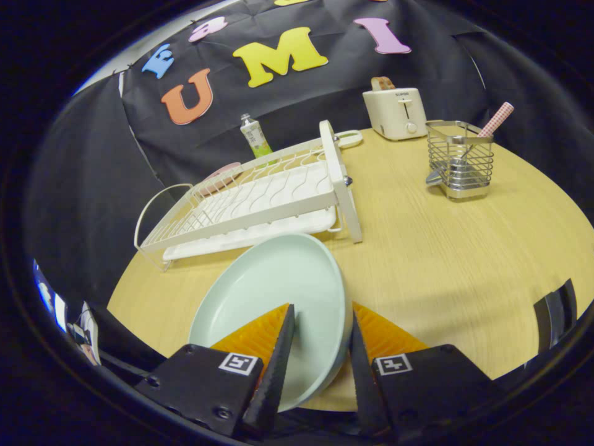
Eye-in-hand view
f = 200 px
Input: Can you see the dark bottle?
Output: no
Input: Locate the table and estimate the distance from the camera (centimeters). Not visible? Then just say "can't see it".
Output: 448,261, 14.8 cm
Input: Can you tell how far pixel 187,144 is from the camera? Answer in a sentence.
Output: I'd estimate 78.9 cm.
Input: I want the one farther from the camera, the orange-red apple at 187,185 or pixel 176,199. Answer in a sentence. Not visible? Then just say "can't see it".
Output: can't see it
